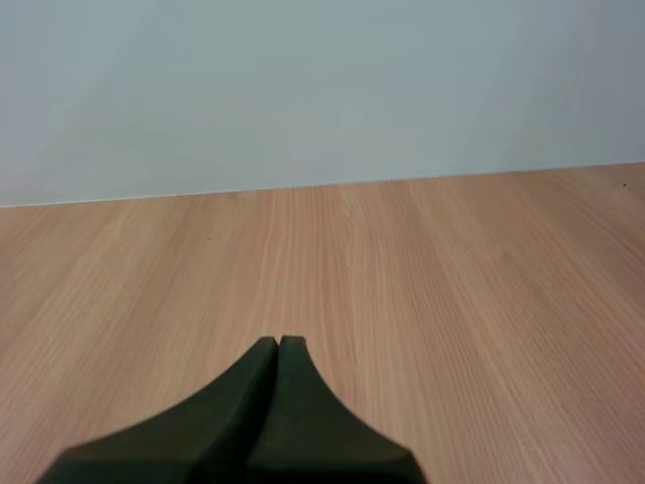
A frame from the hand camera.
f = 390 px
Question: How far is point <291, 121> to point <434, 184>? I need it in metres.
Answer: 0.181

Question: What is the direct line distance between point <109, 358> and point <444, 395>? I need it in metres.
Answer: 0.233

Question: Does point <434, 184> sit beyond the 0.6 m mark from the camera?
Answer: No.

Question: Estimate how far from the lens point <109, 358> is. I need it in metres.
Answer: 0.279

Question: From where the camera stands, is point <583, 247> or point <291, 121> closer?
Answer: point <583, 247>

